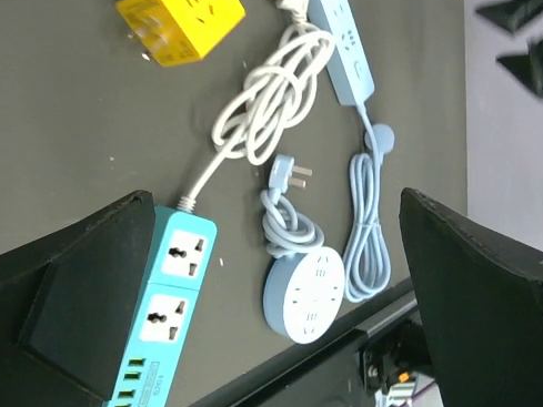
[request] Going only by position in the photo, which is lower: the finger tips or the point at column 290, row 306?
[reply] In the photo, the point at column 290, row 306 appears lower than the finger tips.
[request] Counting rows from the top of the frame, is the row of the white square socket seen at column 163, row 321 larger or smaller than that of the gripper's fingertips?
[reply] The row number is larger for the white square socket seen at column 163, row 321.
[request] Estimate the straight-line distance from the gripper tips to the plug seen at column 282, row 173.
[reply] The plug seen at column 282, row 173 lies roughly 10.5 inches from the fingertips.
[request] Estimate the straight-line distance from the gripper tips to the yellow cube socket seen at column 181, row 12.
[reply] The yellow cube socket seen at column 181, row 12 lies roughly 7.6 inches from the fingertips.
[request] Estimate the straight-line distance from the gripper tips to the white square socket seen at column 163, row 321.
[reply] The white square socket seen at column 163, row 321 lies roughly 9.0 inches from the fingertips.
